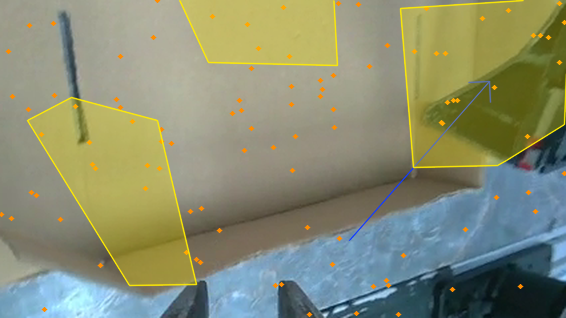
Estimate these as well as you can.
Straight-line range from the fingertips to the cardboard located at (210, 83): 16.7 cm.
